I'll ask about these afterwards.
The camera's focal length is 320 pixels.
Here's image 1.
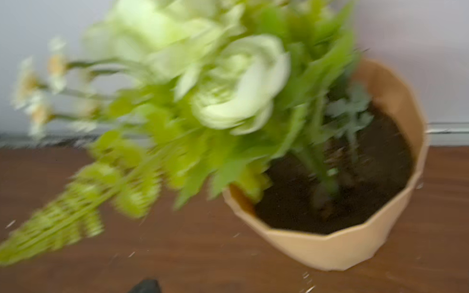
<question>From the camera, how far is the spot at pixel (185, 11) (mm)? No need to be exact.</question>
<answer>Around 198 mm.</answer>
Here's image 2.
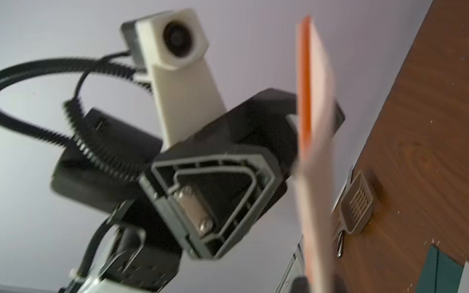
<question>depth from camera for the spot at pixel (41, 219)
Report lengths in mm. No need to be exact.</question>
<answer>Around 754 mm.</answer>
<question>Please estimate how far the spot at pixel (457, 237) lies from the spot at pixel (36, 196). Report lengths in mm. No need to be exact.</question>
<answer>Around 766 mm.</answer>
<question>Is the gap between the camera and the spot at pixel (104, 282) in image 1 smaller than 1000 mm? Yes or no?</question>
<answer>Yes.</answer>
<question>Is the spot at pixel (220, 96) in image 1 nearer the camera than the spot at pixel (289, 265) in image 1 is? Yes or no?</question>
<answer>Yes.</answer>
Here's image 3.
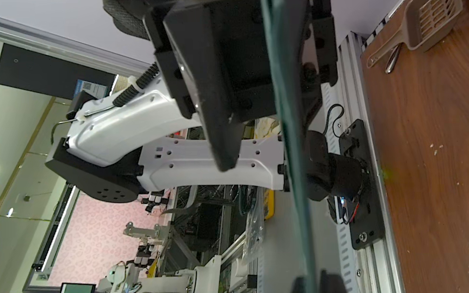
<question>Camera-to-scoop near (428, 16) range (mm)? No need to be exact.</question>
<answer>Around 435 mm.</answer>
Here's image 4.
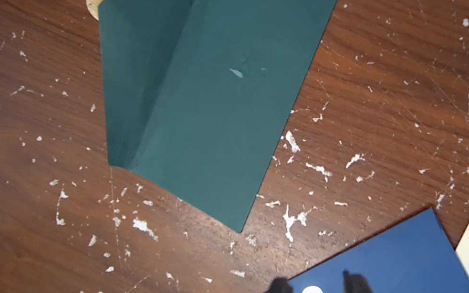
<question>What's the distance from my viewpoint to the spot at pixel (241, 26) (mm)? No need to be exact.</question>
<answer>Around 266 mm.</answer>
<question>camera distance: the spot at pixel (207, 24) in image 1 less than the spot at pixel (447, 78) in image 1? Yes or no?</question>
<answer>Yes.</answer>
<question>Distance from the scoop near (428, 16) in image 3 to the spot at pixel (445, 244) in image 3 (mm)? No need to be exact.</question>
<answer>Around 315 mm.</answer>
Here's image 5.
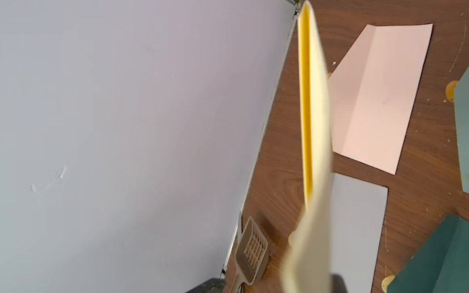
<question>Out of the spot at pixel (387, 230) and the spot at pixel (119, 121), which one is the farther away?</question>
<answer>The spot at pixel (119, 121).</answer>
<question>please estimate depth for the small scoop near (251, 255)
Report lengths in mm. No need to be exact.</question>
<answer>Around 682 mm.</answer>
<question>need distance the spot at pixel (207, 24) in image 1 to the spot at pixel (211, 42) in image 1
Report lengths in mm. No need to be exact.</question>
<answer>Around 11 mm.</answer>
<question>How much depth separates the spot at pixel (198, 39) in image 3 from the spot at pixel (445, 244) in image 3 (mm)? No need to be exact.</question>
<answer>Around 191 mm.</answer>
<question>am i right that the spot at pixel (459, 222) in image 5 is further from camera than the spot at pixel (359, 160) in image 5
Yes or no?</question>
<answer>No.</answer>
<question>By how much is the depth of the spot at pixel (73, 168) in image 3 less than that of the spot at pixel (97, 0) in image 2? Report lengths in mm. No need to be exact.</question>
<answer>219 mm.</answer>
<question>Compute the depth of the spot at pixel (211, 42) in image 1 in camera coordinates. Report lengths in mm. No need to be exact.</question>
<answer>Around 189 mm.</answer>
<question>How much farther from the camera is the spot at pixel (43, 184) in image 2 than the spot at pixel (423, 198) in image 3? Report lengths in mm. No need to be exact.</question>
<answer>347 mm.</answer>
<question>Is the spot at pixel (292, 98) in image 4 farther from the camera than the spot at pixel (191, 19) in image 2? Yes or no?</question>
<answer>Yes.</answer>
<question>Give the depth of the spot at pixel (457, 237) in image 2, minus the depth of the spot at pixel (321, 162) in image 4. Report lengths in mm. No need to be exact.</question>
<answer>176 mm.</answer>
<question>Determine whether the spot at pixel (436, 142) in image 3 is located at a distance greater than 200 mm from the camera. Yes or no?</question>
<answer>Yes.</answer>
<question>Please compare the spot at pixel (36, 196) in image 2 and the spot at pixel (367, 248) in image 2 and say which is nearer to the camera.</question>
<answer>The spot at pixel (367, 248) in image 2.</answer>
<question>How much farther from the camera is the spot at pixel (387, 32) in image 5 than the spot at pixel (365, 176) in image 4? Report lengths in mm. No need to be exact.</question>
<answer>282 mm.</answer>
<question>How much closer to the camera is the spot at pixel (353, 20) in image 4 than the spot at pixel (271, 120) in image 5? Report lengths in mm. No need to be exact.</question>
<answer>511 mm.</answer>
